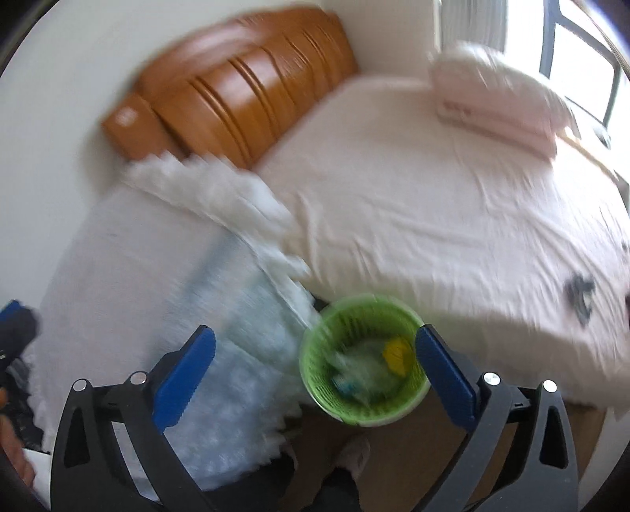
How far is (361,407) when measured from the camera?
0.521 metres

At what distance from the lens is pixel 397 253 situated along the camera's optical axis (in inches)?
22.47

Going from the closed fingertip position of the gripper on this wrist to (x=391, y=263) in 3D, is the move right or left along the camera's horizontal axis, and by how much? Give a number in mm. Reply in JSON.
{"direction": "right", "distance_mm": 182}

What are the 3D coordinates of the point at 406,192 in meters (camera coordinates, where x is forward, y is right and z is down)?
(0.668, 0.274, -0.199)

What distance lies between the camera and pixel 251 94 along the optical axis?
70.4cm

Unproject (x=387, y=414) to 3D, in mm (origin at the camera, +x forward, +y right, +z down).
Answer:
(387, 141, 301)

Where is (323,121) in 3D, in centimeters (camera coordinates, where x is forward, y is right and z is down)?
(94.9, 3.8, -60.5)

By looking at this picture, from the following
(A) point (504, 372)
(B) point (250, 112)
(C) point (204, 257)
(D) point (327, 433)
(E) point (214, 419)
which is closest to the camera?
(C) point (204, 257)

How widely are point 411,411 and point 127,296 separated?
99.7 centimetres

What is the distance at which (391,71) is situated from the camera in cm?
120.0

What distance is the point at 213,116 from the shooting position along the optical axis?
61.8 cm

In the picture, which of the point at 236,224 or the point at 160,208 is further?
the point at 160,208

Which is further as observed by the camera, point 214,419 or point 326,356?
point 326,356

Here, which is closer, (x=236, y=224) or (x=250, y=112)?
(x=236, y=224)

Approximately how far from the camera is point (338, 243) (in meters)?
0.617

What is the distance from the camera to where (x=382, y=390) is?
0.565m

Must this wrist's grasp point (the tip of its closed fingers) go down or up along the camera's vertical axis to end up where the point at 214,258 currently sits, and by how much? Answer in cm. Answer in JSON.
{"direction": "up", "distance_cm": 3.7}

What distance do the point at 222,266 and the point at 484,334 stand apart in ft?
1.834

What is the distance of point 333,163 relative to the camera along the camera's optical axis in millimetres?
784

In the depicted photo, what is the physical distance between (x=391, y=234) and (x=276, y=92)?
0.717 meters

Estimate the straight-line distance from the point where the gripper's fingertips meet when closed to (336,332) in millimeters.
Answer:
477

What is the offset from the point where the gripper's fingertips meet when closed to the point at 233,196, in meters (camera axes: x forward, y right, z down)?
(0.178, -0.110, -0.121)

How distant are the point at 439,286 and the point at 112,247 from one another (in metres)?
0.692

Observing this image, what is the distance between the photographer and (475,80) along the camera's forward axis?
23.06 inches

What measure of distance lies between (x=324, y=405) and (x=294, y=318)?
0.185 meters

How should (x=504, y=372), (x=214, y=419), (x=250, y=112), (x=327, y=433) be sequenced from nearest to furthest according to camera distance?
(x=214, y=419) → (x=504, y=372) → (x=250, y=112) → (x=327, y=433)

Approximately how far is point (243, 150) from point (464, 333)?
34.11 inches
